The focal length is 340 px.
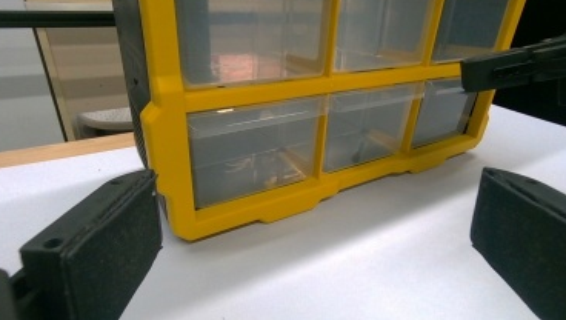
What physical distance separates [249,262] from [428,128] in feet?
0.854

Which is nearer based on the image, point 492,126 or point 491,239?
point 491,239

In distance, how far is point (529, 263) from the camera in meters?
0.075

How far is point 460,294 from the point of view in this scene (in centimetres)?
23.5

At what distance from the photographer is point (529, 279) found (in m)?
0.075

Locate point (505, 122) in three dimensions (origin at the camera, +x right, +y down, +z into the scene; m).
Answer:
(0.363, -0.062, 0.547)

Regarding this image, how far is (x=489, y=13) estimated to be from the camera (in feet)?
1.149

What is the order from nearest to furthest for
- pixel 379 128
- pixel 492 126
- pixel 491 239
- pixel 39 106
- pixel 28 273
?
pixel 28 273 < pixel 491 239 < pixel 379 128 < pixel 492 126 < pixel 39 106

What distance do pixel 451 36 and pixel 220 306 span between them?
32.6cm

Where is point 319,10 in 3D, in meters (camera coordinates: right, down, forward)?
(0.026, -0.110, 0.245)

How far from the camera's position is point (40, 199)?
30.7 centimetres

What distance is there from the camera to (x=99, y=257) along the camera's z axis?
0.213 feet

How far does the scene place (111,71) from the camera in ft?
4.200

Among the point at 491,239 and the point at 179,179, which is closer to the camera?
the point at 491,239

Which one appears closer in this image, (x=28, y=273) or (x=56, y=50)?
(x=28, y=273)

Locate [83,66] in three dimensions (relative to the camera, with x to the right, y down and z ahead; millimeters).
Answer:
(-739, -345, 1221)

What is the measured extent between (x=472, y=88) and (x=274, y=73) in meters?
0.151

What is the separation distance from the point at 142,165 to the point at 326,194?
20.7 centimetres

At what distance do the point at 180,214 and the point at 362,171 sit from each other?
18.4 centimetres

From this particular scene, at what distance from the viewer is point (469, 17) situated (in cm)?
33.7

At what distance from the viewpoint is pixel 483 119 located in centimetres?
41.3

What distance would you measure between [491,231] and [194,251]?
0.715 ft

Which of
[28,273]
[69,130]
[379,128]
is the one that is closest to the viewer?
[28,273]
